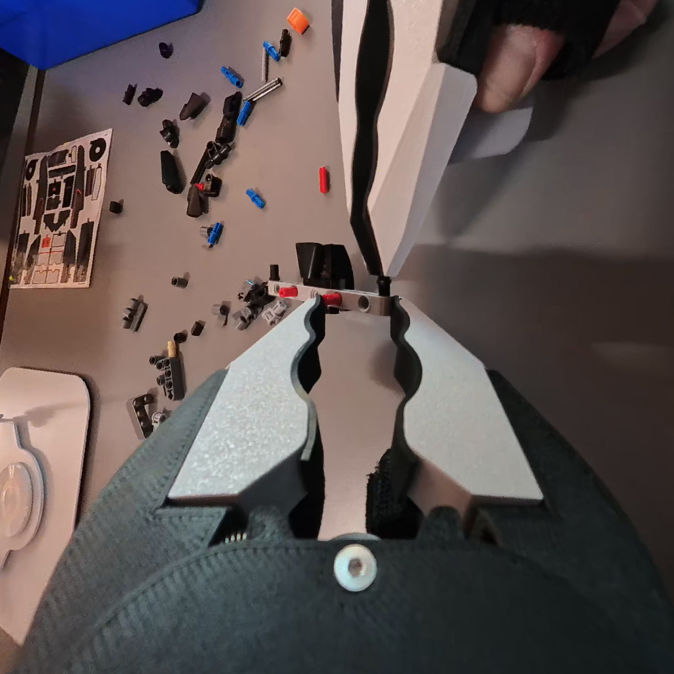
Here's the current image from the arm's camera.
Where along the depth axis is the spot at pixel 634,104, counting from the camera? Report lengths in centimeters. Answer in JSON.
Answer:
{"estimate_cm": 13.3}
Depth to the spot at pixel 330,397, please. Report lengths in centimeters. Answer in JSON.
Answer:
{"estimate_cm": 19.1}
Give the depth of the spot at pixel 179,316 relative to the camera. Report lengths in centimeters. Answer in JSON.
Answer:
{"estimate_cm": 25.7}
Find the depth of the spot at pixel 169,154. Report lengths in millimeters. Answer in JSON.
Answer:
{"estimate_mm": 273}
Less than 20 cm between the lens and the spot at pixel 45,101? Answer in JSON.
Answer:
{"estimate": false}
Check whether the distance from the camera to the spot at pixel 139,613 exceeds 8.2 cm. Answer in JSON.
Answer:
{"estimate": false}
